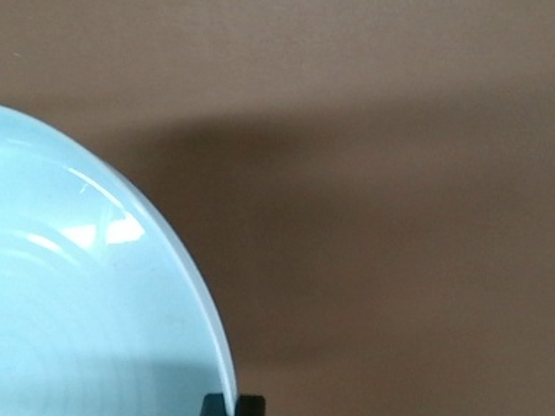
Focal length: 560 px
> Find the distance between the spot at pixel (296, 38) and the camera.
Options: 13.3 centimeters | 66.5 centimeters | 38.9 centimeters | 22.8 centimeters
38.9 centimeters
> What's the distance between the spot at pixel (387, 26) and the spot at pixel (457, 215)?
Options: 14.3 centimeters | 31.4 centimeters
14.3 centimeters
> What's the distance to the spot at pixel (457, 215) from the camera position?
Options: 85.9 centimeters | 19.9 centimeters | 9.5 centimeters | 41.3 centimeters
41.3 centimeters
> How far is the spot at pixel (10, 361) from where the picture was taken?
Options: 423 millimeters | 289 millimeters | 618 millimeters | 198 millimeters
198 millimeters
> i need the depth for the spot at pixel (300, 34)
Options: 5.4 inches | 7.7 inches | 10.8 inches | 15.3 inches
15.3 inches
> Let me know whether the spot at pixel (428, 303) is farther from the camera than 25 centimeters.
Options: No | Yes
Yes
